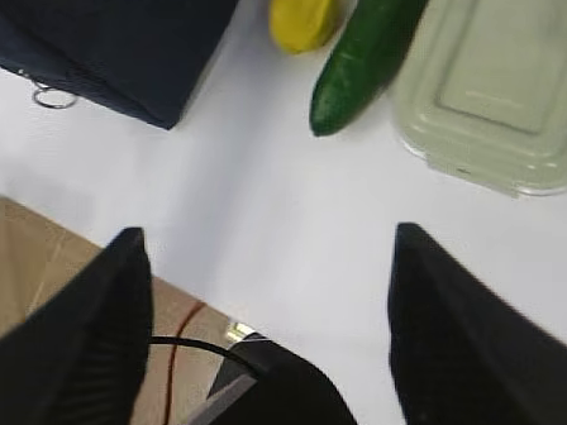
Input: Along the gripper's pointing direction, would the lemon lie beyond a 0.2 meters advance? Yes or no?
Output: yes
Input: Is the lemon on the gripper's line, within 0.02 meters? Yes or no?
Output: no
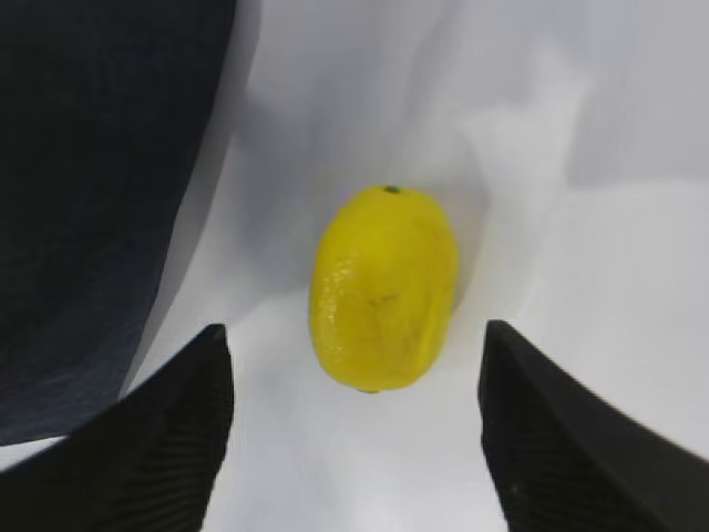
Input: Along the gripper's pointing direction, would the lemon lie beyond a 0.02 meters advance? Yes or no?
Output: yes
